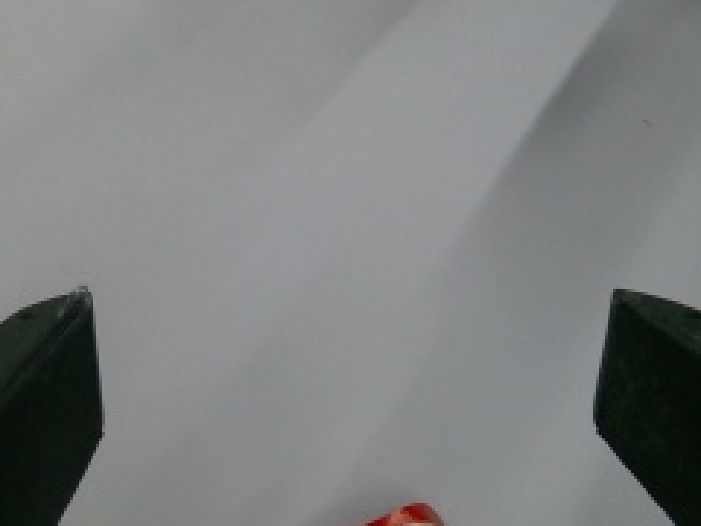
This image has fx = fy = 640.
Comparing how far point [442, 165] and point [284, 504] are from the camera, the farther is point [442, 165].
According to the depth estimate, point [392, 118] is 0.30 m from the camera.
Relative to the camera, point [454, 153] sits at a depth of 0.29 m.
